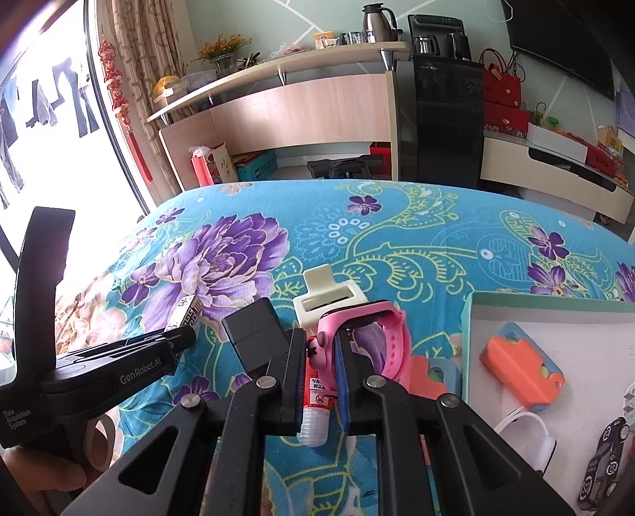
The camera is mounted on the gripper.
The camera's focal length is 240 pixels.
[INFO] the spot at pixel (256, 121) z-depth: 50.6 inches
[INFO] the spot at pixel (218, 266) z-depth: 10.5 inches
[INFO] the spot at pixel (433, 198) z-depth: 11.0 inches
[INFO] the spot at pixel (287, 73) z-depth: 43.1 inches
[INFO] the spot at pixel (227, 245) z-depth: 11.5 inches
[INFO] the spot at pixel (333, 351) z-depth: 4.5 inches
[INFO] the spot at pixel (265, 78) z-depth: 45.4 inches
